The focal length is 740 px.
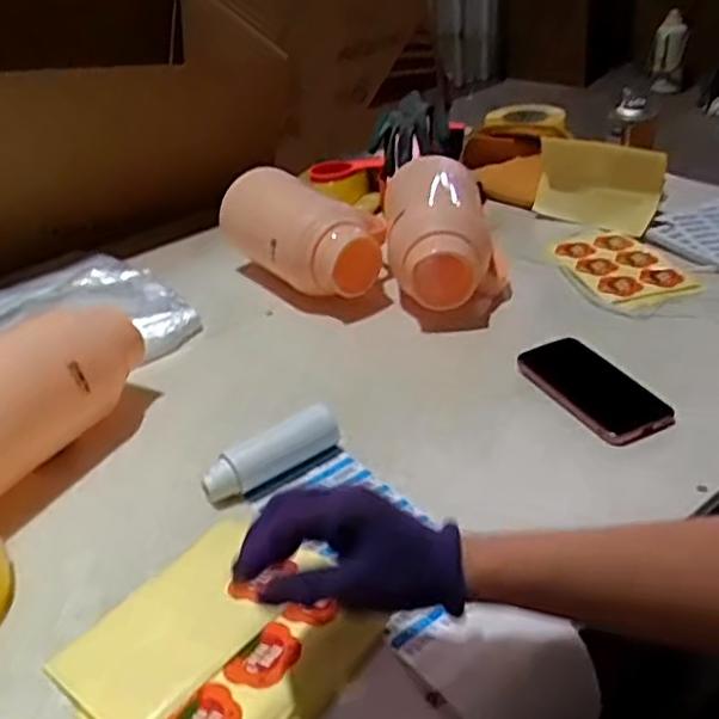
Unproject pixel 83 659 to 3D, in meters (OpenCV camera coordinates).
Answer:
(-0.212, 0.230, 0.571)

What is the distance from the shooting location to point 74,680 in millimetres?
564

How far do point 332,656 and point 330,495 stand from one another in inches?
5.65

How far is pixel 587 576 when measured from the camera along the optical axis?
0.473m

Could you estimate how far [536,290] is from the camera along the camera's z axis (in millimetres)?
954

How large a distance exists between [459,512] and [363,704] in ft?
0.814

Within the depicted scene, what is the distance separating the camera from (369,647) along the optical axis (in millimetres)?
535

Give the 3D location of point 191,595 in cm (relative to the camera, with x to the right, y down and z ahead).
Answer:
(-13.7, 19.3, 60.8)

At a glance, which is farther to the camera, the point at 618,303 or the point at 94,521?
the point at 618,303

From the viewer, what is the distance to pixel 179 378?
861 millimetres

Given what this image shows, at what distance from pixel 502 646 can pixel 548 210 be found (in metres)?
0.773

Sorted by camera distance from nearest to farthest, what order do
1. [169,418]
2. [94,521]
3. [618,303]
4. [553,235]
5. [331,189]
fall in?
1. [94,521]
2. [169,418]
3. [618,303]
4. [553,235]
5. [331,189]

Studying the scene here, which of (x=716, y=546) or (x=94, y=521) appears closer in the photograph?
(x=716, y=546)

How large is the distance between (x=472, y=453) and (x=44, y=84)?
0.912m

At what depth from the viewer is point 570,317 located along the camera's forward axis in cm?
89.0

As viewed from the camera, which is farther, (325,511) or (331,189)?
(331,189)

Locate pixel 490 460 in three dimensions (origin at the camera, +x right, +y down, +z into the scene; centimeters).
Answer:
(12.8, 9.9, 73.0)

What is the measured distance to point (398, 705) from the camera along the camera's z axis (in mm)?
506

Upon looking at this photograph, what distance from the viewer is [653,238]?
104.3 cm

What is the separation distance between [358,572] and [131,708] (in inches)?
9.98

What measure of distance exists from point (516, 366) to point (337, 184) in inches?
22.84

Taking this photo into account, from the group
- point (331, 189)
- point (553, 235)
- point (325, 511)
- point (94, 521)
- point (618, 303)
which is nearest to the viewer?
point (325, 511)

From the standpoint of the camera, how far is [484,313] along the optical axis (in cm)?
94.4
